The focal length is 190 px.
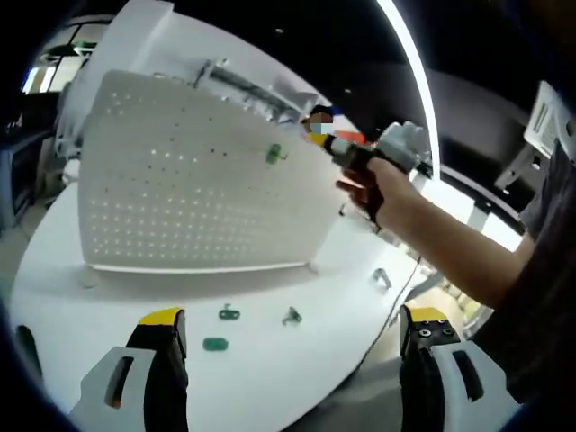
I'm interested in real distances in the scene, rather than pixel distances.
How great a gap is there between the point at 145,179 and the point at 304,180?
1.200 feet

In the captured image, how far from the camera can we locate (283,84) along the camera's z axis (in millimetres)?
2551

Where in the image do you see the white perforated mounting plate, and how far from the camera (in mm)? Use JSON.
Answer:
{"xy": [162, 189], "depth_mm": 278}

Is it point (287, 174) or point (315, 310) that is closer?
point (287, 174)

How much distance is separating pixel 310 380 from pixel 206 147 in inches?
18.28

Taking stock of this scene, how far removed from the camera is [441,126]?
2.24 meters

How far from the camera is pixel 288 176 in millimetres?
444

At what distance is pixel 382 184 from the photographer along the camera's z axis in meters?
0.22

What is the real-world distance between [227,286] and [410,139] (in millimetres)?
467

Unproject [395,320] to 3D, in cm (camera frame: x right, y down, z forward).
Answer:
(38.1, 36.6, 54.8)

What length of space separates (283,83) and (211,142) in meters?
3.08

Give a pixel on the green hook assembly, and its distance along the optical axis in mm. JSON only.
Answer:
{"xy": [274, 155], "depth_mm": 389}

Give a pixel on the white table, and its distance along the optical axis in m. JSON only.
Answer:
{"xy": [270, 379], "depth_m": 0.242}

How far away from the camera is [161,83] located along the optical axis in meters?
0.18

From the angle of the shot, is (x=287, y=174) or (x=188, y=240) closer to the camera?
(x=188, y=240)

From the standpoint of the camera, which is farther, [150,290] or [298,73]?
[298,73]

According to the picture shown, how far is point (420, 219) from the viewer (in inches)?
7.13

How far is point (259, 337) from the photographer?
1.063 ft

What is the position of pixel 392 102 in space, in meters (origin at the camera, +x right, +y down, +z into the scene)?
(1.736, -2.000, 2.455)

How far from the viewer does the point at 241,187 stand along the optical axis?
38.3 centimetres
